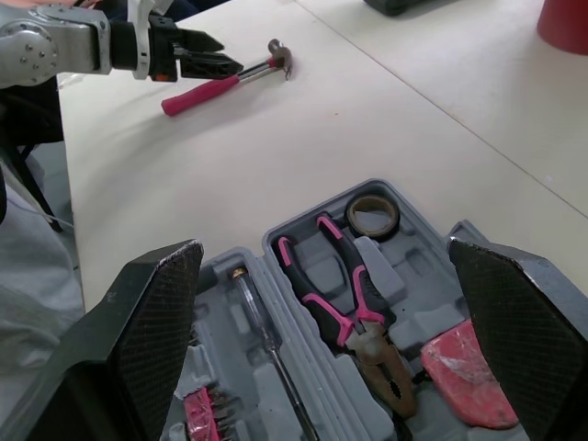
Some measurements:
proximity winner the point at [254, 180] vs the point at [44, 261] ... point at [254, 180]
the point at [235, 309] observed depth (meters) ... 0.270
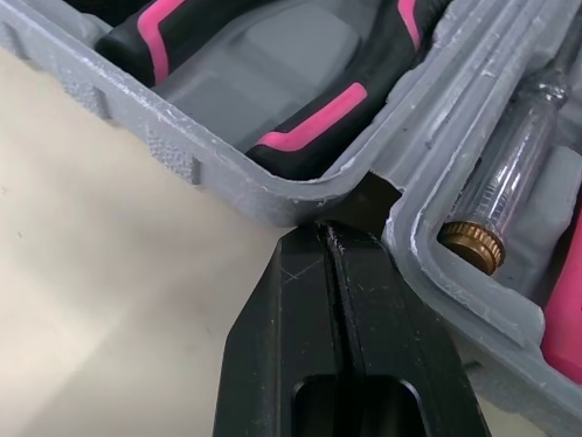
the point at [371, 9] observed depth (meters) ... 0.130
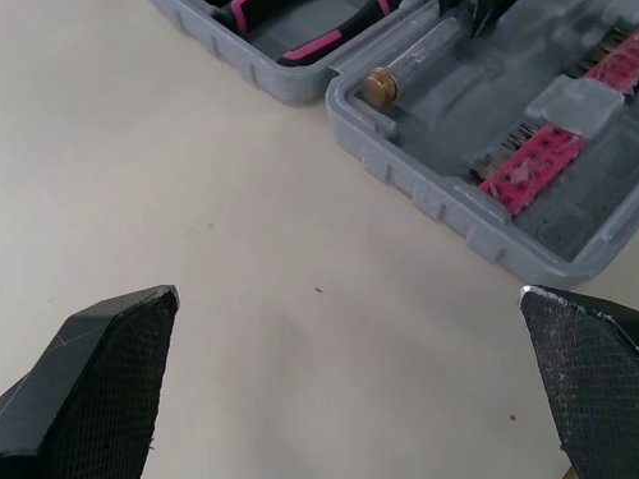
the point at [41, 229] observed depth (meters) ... 0.182
